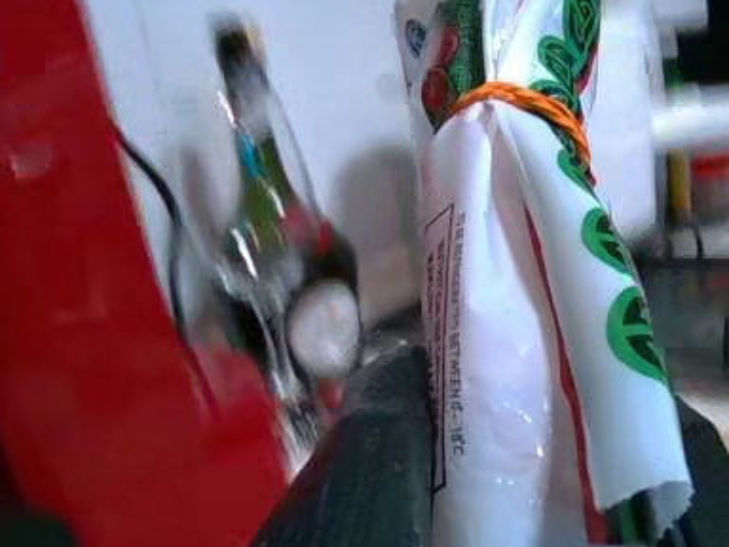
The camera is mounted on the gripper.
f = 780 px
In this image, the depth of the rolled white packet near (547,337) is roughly 7 centimetres.
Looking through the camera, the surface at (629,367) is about 6 centimetres away.
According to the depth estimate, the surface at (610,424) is 6 centimetres from the camera.
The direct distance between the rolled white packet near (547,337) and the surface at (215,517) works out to 27 centimetres.
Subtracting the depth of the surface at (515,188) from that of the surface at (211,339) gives 40 centimetres.
